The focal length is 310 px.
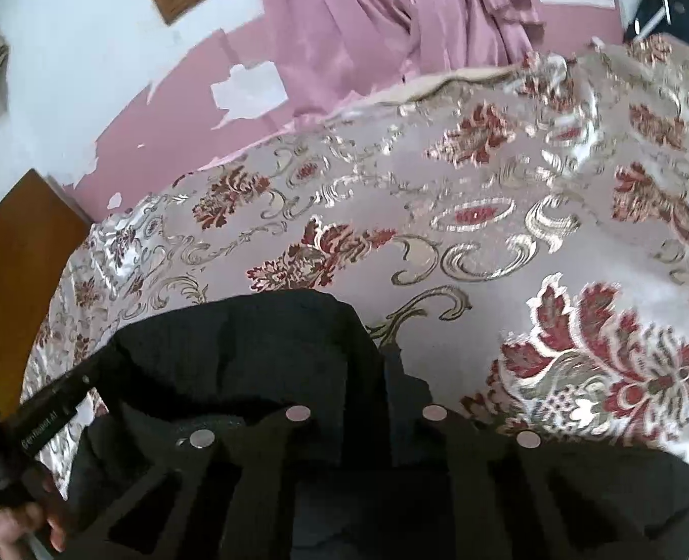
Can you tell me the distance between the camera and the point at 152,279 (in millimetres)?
453

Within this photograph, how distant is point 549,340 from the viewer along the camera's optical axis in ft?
0.498

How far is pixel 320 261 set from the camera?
351 mm

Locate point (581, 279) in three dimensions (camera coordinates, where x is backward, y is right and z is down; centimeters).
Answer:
(-15.7, 15.0, 0.0)

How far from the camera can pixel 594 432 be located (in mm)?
112

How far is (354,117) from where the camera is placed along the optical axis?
558 millimetres

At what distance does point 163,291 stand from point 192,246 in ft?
0.380

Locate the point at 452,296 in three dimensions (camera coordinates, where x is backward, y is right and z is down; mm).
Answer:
(-204, 73, 11)

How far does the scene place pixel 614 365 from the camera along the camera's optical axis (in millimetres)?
124

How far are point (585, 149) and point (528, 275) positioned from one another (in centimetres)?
33.0

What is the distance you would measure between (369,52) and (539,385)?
2.435 ft

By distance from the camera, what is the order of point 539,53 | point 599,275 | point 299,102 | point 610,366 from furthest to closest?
point 299,102 → point 539,53 → point 599,275 → point 610,366

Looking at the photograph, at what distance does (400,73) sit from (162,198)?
67.0 centimetres

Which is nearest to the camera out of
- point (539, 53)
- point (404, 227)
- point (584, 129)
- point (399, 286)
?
point (399, 286)

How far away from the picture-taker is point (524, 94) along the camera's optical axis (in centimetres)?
45.0

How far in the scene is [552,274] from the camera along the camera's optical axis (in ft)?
0.556

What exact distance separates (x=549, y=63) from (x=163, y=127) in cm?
108.9

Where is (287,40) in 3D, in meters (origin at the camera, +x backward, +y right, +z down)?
(-0.592, -0.148, -0.583)

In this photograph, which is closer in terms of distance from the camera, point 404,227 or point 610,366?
point 610,366

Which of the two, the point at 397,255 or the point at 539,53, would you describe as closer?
the point at 397,255

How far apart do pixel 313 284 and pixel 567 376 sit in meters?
0.243

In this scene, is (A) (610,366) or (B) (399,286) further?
(B) (399,286)

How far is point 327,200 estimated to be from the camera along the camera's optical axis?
0.420 meters
